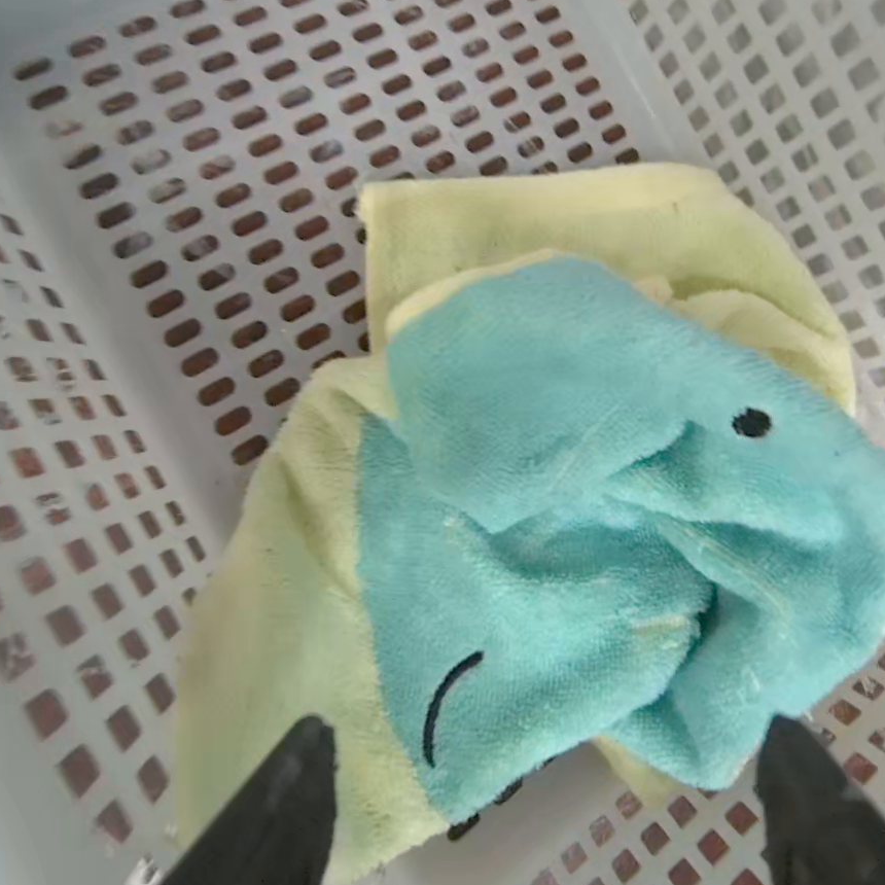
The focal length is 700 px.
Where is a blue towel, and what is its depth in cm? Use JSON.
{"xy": [637, 526], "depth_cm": 19.8}
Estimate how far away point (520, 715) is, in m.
0.187
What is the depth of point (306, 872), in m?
0.082
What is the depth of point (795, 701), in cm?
17.6
